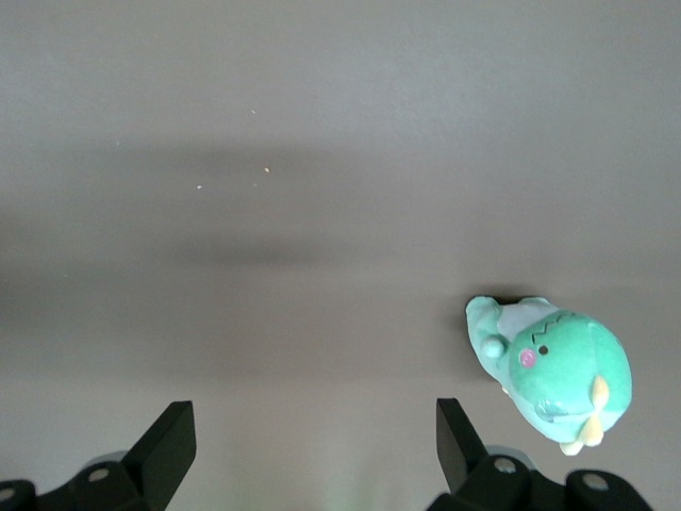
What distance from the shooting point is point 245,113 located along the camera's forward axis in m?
0.443

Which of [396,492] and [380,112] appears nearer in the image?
[380,112]

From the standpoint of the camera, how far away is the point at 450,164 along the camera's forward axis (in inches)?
18.10

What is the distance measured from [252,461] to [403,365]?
26.3 centimetres

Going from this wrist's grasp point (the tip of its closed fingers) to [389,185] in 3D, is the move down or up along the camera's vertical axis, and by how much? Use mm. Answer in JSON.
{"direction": "up", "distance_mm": 141}

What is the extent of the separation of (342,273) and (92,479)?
405 millimetres

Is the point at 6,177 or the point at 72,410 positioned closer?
the point at 6,177

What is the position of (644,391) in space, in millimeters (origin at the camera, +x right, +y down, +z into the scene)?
(410, 182, 554)

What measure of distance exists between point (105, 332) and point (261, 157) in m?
0.305

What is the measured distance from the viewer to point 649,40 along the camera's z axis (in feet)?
1.382

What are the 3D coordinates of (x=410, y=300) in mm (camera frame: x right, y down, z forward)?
(83, 54, 512)

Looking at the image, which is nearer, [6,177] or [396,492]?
[6,177]

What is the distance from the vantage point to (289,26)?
0.416 metres

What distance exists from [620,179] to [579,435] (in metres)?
0.289

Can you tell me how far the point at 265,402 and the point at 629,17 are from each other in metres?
0.609

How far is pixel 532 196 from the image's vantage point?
471 mm

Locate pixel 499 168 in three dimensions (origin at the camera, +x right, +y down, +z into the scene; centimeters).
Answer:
(17.6, -10.0, 46.2)

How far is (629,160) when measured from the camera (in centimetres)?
45.9

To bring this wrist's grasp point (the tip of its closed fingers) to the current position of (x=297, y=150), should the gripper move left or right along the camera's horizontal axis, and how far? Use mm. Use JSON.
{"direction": "left", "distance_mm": 40}

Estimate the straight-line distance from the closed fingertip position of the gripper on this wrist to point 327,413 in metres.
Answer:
0.428

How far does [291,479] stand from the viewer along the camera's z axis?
0.600 metres

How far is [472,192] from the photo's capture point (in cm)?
47.0

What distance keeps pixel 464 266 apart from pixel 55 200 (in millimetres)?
485

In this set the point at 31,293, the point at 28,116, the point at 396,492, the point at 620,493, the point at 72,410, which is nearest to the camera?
the point at 620,493

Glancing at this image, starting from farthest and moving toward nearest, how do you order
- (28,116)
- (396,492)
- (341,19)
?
(396,492)
(28,116)
(341,19)

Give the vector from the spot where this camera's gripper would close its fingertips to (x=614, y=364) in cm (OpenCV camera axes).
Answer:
(24.3, 3.2, 18.5)

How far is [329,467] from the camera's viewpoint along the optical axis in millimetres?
593
